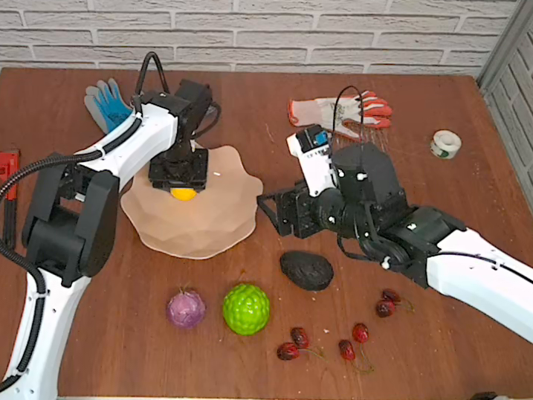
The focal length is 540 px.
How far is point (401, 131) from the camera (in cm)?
115.7
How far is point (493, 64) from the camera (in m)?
1.23
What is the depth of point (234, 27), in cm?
118.4
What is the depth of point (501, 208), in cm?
103.9
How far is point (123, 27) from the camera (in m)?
1.18
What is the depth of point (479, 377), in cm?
84.0
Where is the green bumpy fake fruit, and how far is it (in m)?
(246, 308), 0.832 m
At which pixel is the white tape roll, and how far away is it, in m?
(444, 143), 1.101 m
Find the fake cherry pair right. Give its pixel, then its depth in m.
(389, 299), 0.896 m
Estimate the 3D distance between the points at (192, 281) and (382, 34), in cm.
69.2
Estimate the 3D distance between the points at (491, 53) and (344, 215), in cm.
77.4
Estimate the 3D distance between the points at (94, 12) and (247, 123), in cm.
40.3
